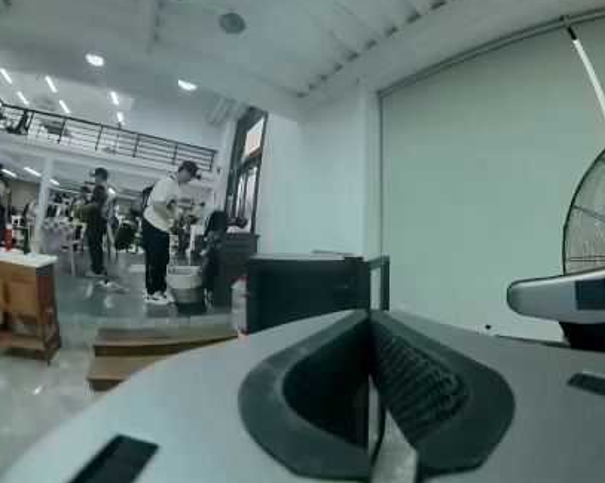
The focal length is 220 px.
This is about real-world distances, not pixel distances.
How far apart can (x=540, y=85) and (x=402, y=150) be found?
1290 mm

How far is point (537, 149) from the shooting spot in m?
0.844

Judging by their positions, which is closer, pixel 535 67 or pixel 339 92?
pixel 535 67

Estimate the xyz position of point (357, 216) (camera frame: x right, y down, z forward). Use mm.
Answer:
(495, -227, 2007)

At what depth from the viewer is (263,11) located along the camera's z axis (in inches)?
58.17

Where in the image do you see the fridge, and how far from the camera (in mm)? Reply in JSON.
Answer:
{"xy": [306, 289], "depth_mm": 869}

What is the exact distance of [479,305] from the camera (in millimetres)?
1241

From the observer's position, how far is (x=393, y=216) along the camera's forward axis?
1.906m

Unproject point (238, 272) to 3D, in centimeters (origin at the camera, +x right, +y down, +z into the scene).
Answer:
(-81.2, 40.0, 297.3)

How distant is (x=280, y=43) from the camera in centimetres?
189.6

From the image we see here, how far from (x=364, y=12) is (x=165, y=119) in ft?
21.208

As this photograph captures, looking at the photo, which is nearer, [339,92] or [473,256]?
[473,256]

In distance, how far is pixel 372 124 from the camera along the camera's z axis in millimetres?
2006

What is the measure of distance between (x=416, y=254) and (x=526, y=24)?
7.074 feet

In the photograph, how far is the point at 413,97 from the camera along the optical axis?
1675mm

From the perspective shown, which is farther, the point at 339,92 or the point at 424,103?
the point at 339,92

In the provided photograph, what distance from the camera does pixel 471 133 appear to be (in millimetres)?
1234

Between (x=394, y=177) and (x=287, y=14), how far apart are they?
6.150 feet
